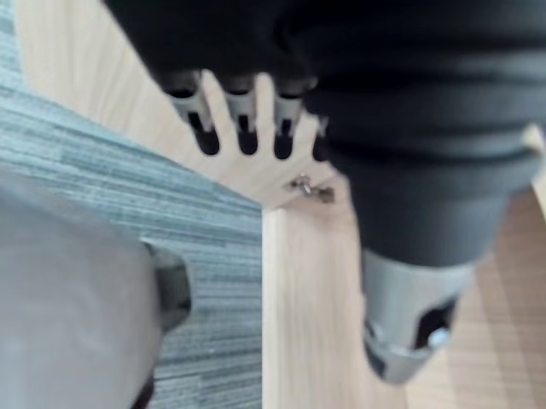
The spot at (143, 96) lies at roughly 332 mm from the camera.
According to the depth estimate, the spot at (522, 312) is 467 mm from the camera.
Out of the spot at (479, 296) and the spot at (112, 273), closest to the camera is the spot at (112, 273).
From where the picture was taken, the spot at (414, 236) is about 42 mm away.
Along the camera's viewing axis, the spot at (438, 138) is 38 mm out.
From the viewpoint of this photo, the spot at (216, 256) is 503 mm away.
